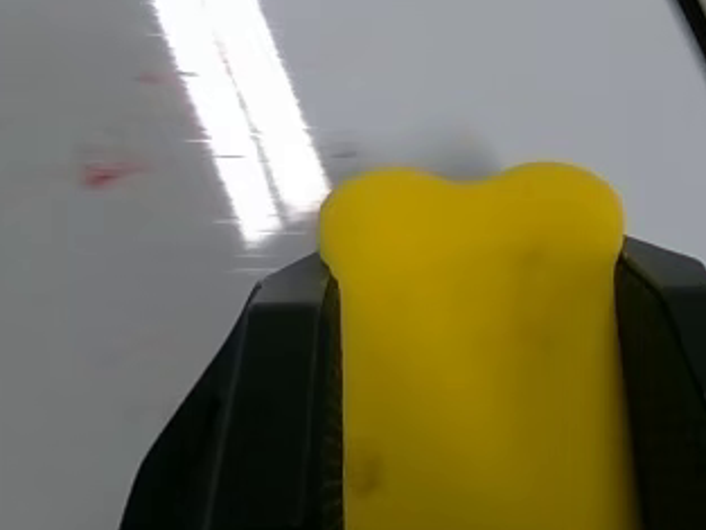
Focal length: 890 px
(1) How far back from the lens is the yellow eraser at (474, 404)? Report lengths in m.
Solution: About 0.084 m.
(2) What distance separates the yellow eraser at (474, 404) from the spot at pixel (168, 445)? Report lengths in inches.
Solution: Best guess: 1.1 in.
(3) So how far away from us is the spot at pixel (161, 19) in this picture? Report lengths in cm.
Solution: Looks like 11.5 cm.
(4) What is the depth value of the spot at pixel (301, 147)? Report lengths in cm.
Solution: It's about 11.6 cm away.
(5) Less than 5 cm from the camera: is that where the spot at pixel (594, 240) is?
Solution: no
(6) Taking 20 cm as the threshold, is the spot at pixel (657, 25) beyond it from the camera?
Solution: no
